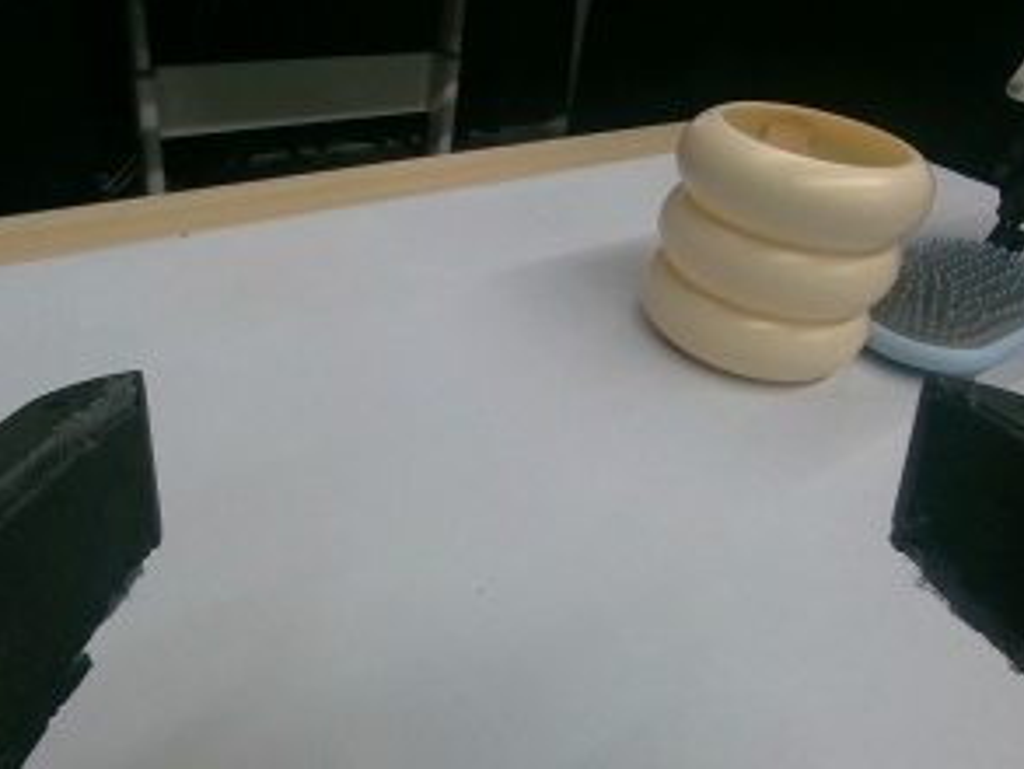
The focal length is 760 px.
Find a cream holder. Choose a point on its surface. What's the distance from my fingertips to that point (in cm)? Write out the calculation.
Where the fingertips would meet: pixel (522, 400), depth ~ 11.4 cm
Cream holder: pixel (798, 200), depth ~ 28.4 cm
Ahead = object depth - fingertip depth = 28.4 - 11.4 = 17.0 cm
Right of the fingertips ~ 11.8 cm
Down from the fingertips ~ -6.4 cm
Straight-line distance = sqrt(ahead**2 + right**2 + down**2) = sqrt(17.0**2 + 11.8**2 + (-6.4)**2) = 21.7 cm
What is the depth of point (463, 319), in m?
0.351
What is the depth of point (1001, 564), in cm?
7.7
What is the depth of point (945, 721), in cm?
21.0
